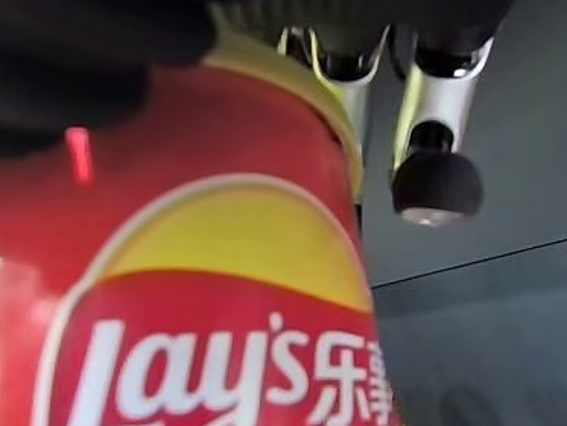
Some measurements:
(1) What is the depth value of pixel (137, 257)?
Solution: 0.059 metres.
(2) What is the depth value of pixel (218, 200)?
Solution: 0.064 metres.
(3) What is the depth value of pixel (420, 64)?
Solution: 0.119 metres.
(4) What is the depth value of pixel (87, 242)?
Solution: 0.060 metres.
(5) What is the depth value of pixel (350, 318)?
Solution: 0.067 metres.
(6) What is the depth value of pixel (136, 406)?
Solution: 0.051 metres.
